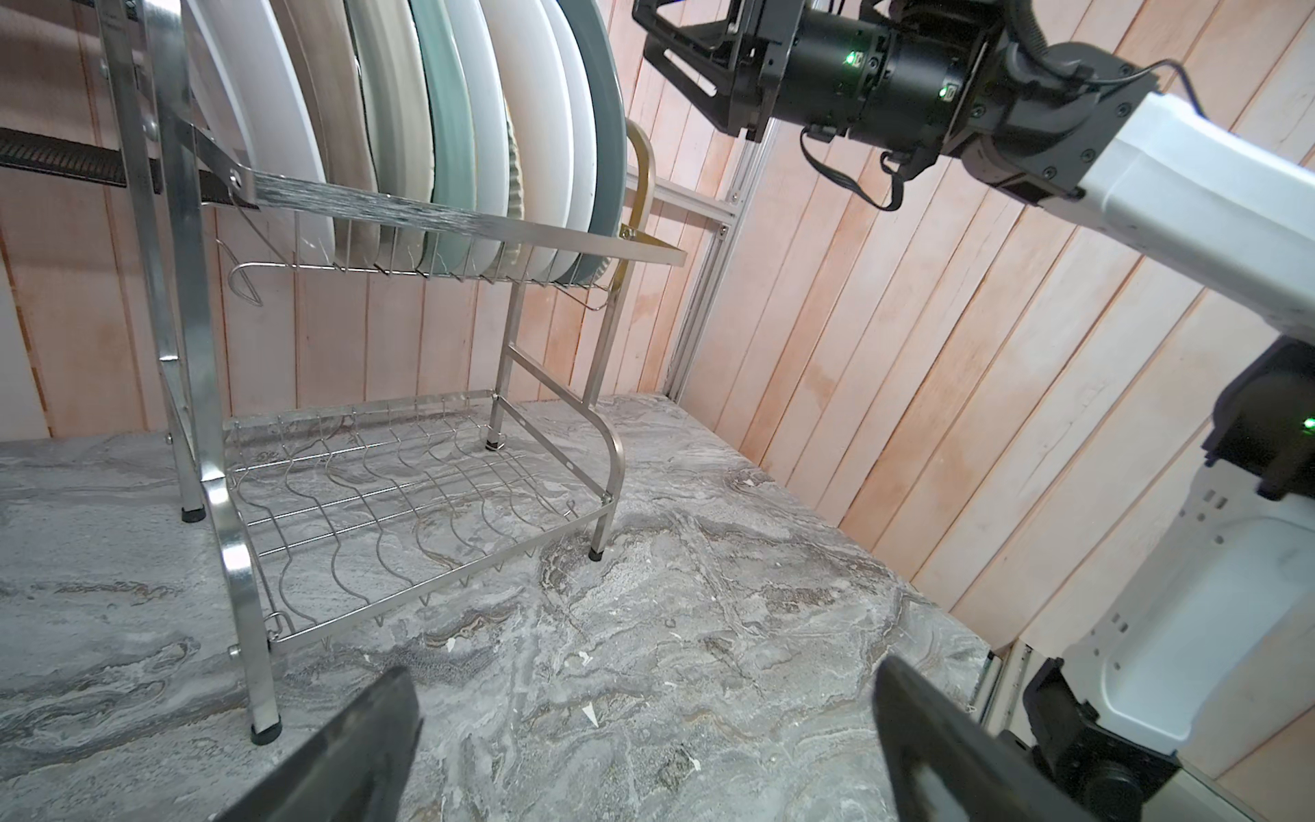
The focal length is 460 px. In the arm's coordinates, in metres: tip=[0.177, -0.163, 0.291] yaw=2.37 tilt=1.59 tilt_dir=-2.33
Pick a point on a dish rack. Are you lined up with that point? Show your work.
Dish rack: pixel (455, 214)
Going straight down, the gripper lands: below the image
Error right in the image ≈ -0.111 m
Error up in the image ≈ 0.192 m
Image right, in the arm's axes = (cos(yaw), sin(yaw)) = (cos(2.37), sin(2.37)) = (-0.717, 0.697)
Image up, in the arm's axes = (-sin(yaw), cos(yaw)) = (-0.697, -0.717)
Move = error right · image right + error up · image up = -0.111 · (-0.717, 0.697) + 0.192 · (-0.697, -0.717) = (-0.054, -0.215) m
Target = tip + move = (0.177, -0.163) + (-0.054, -0.215) = (0.123, -0.378) m
Length of the move = √((-0.054)² + (-0.215)²) = 0.222 m
Lined up (within 0.02 m)? 0.222 ≥ 0.02, so no
